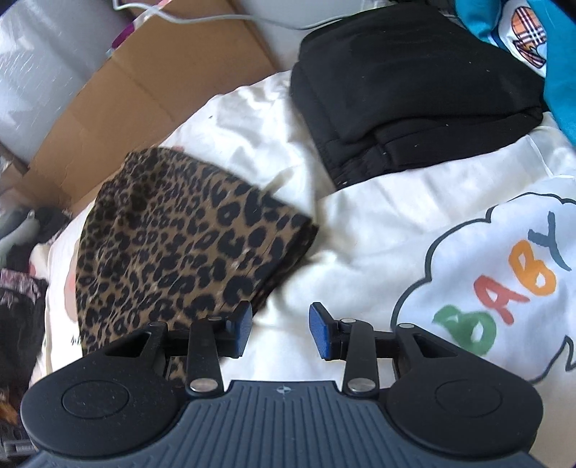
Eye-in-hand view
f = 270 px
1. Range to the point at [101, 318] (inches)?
I'd say 10.3 in.
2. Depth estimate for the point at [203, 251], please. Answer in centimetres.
The depth is 23.2 cm.
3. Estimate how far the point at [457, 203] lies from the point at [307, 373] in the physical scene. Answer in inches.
About 6.2 in apart.
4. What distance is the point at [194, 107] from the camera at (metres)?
0.438 m from the camera.
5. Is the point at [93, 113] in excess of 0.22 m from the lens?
yep
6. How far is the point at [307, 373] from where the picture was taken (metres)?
Estimated at 0.161 m.
